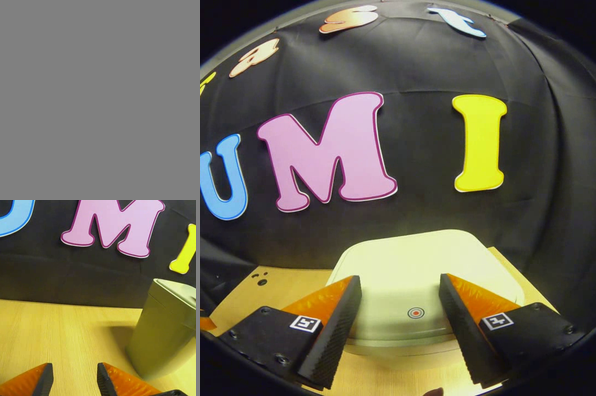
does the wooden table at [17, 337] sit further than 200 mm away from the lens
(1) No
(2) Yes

(2) Yes

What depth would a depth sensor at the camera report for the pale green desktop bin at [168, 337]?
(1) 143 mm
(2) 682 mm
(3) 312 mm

(3) 312 mm

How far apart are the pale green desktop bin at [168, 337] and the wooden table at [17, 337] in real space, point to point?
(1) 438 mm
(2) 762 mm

(1) 438 mm

